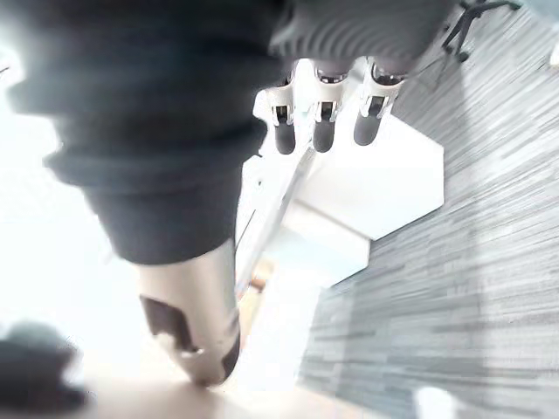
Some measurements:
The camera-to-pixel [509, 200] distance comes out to 0.812 meters.
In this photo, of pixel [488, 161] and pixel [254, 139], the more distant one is pixel [488, 161].
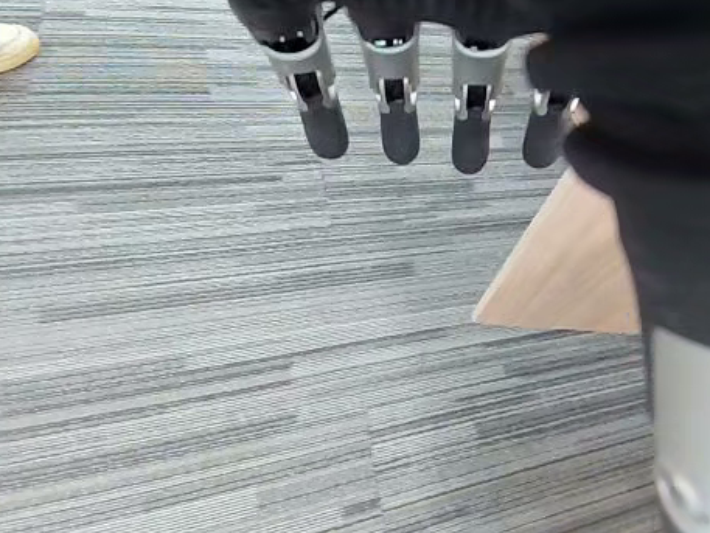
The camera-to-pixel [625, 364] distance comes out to 0.670 meters.
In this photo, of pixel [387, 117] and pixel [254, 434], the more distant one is pixel [254, 434].
